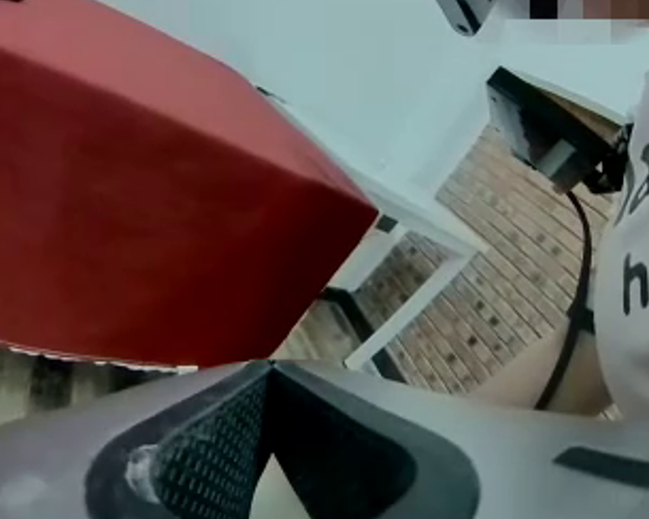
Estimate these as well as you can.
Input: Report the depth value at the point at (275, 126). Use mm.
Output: 470 mm
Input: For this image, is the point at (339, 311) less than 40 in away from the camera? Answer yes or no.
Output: no
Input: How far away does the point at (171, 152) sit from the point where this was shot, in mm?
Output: 241 mm
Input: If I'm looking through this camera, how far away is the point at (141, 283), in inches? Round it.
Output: 13 in
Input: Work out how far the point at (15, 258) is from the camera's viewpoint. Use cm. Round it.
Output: 23 cm
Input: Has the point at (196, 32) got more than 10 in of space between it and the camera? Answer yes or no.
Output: yes
